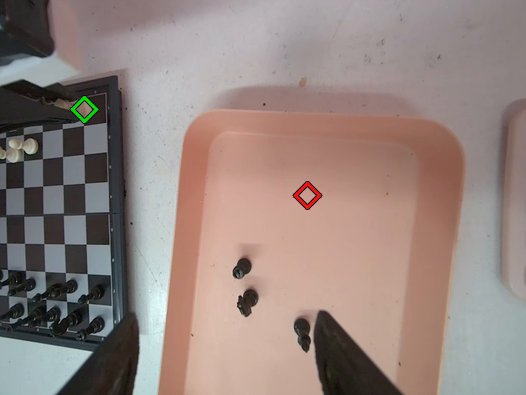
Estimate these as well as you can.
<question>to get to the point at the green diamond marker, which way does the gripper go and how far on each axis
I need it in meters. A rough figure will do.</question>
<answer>0.12 left / 0.03 up / 0.18 forward</answer>
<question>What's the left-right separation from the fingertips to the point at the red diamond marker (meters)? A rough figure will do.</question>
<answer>0.07 right</answer>
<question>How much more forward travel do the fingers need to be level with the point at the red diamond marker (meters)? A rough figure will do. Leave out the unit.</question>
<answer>0.13</answer>
